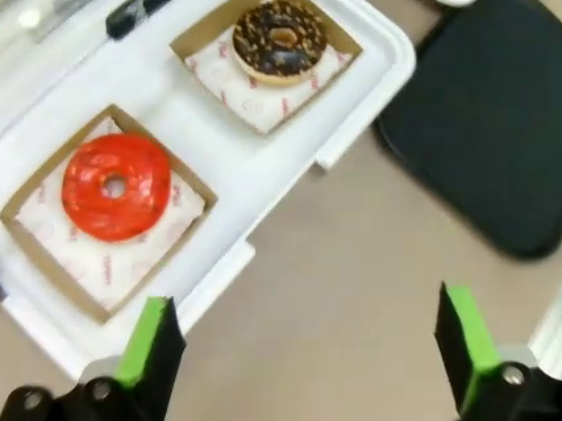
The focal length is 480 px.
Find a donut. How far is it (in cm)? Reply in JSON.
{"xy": [116, 180], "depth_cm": 38.8}
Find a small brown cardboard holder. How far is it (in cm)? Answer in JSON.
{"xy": [46, 263], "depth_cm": 36.2}
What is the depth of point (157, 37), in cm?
46.3
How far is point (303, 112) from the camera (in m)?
0.459
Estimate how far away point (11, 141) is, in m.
0.405
